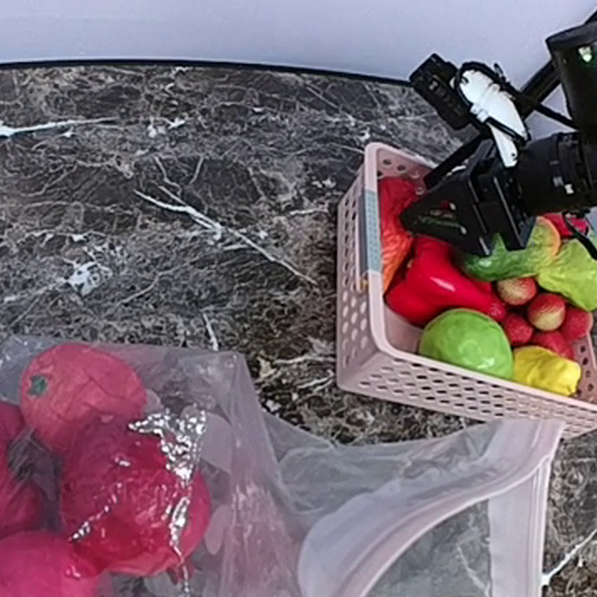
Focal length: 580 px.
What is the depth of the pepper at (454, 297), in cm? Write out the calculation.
Physical size ≈ 8.8 cm
Edge pixels: (406, 270), (498, 321)
Size in pixels = √((498 − 406)² + (321 − 270)²) = 105 px
Depth = focal length × physical size ÷ size in pixels = 580 × 8.8 ÷ 105 = 48.6 cm
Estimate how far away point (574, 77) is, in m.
0.31
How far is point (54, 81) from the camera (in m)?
0.46
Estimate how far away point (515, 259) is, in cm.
43.4
